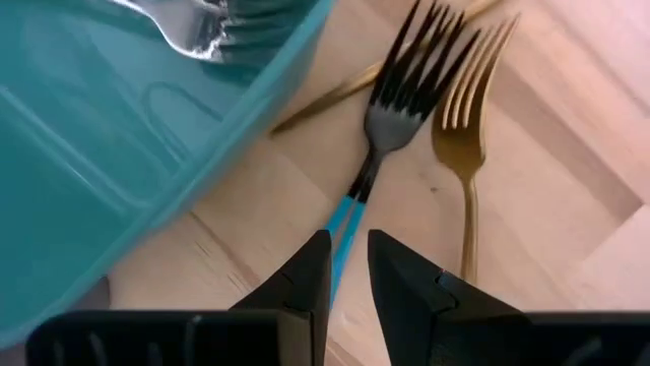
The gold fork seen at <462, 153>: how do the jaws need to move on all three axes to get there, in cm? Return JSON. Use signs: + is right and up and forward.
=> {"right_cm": 4.8, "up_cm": 2.0, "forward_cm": 3.9}
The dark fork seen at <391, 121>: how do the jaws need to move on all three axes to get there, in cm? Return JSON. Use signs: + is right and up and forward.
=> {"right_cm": 1.8, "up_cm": 3.2, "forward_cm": 4.2}
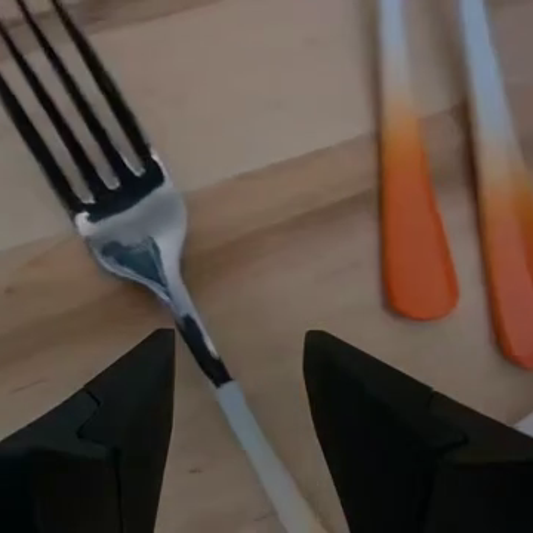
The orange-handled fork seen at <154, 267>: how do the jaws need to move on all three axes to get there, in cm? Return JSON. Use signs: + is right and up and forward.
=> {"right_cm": -2.2, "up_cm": 1.6, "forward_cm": 1.4}
